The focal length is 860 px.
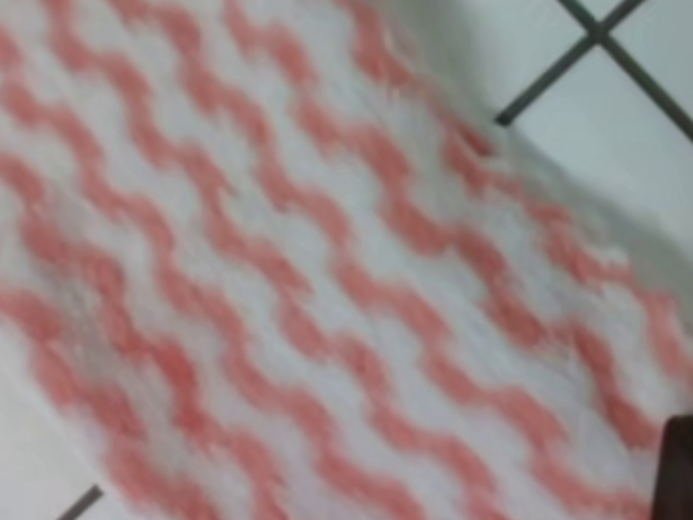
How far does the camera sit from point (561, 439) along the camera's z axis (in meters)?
0.144

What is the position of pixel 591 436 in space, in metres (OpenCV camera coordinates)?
(0.041, 0.030, 0.144)

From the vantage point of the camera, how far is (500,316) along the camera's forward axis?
147 millimetres

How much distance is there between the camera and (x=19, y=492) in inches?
6.92

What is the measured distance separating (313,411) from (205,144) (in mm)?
52

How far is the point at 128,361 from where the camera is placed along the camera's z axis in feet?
0.533

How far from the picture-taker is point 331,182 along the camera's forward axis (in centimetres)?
15.2

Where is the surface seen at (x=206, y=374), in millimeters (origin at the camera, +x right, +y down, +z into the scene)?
(-26, 21, 159)

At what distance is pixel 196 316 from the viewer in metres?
0.159

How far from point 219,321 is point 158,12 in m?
0.057

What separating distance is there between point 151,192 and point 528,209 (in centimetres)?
6.8

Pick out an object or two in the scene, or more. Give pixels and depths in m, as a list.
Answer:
- towel [290, 262]: 0.154 m

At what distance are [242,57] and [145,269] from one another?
0.140ft

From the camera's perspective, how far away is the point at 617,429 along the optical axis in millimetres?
144

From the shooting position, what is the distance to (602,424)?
0.144m
